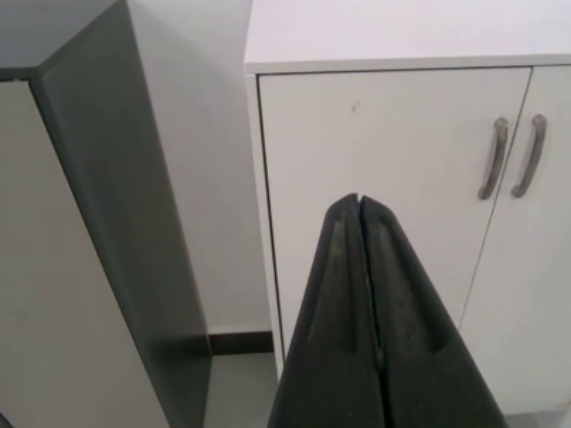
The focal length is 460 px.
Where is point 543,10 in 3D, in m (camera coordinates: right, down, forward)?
(0.281, -0.222, 0.498)

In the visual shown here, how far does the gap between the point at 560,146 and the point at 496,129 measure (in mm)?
74

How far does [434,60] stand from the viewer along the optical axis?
391 mm

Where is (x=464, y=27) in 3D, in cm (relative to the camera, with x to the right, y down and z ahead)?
(17.4, -18.2, 45.3)

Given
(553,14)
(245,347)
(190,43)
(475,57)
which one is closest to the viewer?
(475,57)

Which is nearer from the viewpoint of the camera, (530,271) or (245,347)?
(530,271)

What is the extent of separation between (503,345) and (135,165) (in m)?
0.555

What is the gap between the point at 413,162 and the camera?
44.9 cm

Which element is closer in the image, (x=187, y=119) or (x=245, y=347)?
(x=187, y=119)

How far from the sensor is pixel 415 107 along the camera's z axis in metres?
0.414

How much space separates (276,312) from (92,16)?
38.5 cm

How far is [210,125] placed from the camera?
71.9cm

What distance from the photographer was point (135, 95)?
0.627 meters

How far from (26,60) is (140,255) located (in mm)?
274

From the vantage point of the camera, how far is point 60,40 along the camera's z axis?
448 mm

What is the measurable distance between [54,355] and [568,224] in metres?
0.643

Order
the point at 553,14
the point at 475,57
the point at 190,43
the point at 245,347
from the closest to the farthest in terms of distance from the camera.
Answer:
1. the point at 475,57
2. the point at 553,14
3. the point at 190,43
4. the point at 245,347

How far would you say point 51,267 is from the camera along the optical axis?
1.695ft

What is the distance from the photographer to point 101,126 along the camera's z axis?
508 millimetres

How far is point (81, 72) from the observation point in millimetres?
469

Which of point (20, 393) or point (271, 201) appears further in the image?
point (20, 393)

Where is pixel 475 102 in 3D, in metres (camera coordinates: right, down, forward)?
(0.170, -0.100, 0.413)

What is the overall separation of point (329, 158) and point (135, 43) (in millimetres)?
352
